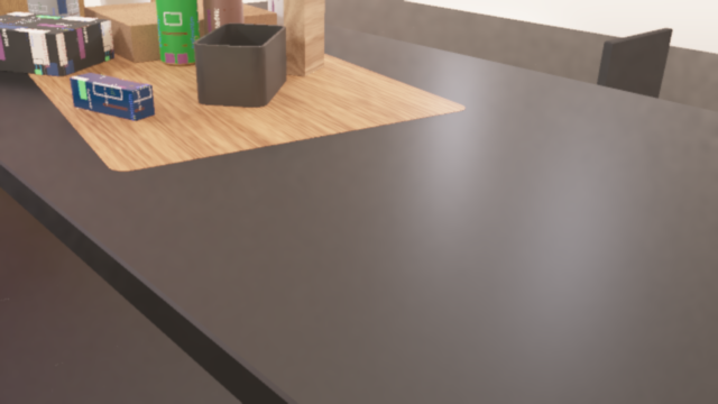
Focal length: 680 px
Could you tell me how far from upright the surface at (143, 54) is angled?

0°

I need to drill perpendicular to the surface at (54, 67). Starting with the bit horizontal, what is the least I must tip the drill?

0°

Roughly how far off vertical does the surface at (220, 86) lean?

0°

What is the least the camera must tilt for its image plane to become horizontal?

66°

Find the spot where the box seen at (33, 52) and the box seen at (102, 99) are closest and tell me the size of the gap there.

0.124m

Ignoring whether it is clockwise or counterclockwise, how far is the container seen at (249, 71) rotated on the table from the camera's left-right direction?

84°

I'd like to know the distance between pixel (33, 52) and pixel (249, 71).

0.304m

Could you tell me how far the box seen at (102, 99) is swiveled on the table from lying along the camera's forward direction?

62°

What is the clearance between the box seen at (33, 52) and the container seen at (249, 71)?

0.183m

